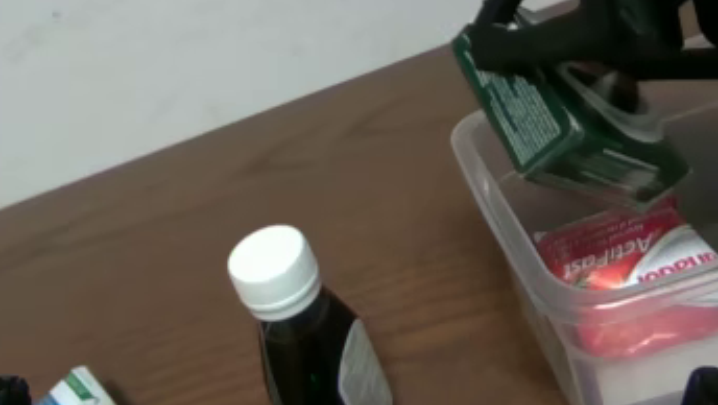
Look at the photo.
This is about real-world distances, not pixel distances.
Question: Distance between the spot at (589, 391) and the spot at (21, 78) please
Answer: It's about 52.3 centimetres.

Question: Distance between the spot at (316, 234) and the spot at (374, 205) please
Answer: It's about 4.3 centimetres.

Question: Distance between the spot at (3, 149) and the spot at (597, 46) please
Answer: It's about 57.3 centimetres.

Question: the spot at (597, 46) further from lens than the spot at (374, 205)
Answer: no

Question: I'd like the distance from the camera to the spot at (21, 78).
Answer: 56.6 centimetres or so.

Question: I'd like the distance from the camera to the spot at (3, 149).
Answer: That's 59.4 centimetres.

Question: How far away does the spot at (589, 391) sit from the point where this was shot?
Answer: It's 23.3 centimetres away.

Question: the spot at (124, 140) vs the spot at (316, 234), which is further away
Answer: Probably the spot at (124, 140).

